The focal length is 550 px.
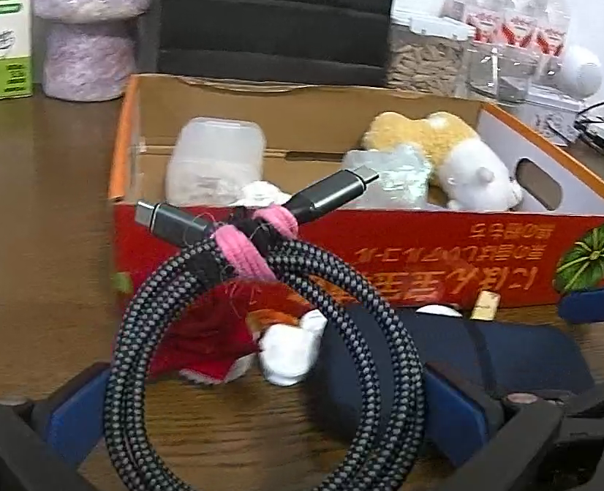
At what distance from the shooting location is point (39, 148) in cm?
45.1

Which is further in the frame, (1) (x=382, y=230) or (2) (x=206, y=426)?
(1) (x=382, y=230)

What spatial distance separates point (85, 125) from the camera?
1.662ft

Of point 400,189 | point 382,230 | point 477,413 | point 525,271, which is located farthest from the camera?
point 400,189

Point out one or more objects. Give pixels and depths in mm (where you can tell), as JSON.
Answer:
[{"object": "clear plastic container", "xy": [216, 161]}, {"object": "coiled USB-C cable", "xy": [267, 377]}, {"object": "red cardboard box", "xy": [421, 245], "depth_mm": 281}]

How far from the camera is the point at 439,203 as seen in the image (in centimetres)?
44.7

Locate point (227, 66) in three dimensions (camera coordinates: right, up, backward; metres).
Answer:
(-0.081, 0.198, -0.576)

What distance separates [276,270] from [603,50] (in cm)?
86.9

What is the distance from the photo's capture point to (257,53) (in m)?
0.578

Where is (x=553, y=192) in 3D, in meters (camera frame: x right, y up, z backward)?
(0.207, 0.042, -0.412)

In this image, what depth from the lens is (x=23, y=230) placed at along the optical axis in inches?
13.12

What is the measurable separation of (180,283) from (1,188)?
31.1cm

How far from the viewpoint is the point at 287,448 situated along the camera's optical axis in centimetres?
22.3

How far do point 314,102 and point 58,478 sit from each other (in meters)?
0.432

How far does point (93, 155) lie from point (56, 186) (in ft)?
0.210

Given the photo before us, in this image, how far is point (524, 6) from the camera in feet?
2.263

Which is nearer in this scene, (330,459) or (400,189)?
(330,459)

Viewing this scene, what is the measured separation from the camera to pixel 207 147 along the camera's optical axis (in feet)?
1.246
